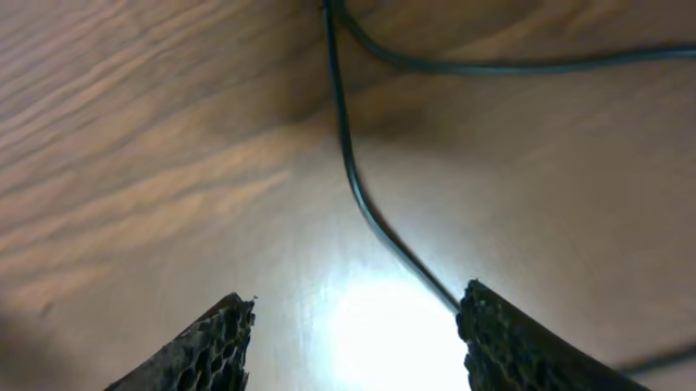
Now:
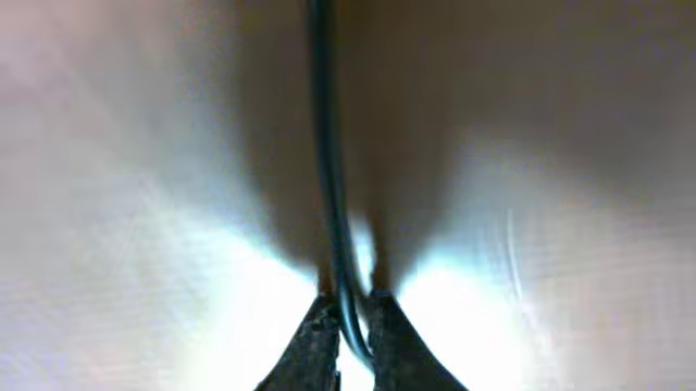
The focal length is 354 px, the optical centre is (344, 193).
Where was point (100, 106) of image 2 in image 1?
[197, 233]
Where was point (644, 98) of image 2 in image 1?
[415, 173]
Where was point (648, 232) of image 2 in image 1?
[454, 229]
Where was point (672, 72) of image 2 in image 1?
[420, 161]
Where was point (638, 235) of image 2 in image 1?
[450, 231]
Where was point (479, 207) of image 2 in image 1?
[370, 237]
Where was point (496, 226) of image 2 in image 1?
[383, 244]
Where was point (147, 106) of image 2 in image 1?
[216, 228]
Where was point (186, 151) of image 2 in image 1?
[235, 244]
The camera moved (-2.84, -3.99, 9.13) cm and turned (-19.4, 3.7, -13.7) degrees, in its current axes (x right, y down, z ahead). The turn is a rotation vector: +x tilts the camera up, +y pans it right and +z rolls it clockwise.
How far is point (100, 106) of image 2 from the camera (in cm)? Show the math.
In image 1: (197, 233)
Lens distortion: small
Corrected for the turn = (197, 233) rotated by (19.4, -3.7, 13.7) degrees = (173, 70)
Shift in x = 173 - 100 = 73 px
Pixels from centre = 173 - 344 = -171 px
Depth = (focal length × move right - pixels from centre × move ahead) / shift = (354 × (-2.84) - (-171) × 9.13) / 73 = (-1005.36 - (-1561.23)) / 73 = 555.87 / 73 = 7.6 cm
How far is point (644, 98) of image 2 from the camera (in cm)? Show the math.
In image 1: (415, 173)
Lens distortion: small
Corrected for the turn = (415, 173) rotated by (19.4, -3.7, 13.7) degrees = (414, 64)
Shift in x = 414 - 644 = -230 px
Pixels from centre = 414 - 344 = 70 px
Depth = (focal length × move right - pixels from centre × move ahead) / shift = (354 × (-2.84) - 70 × 9.13) / (-230) = (-1005.36 - 639.1) / (-230) = -1644.46 / (-230) = 7.1 cm
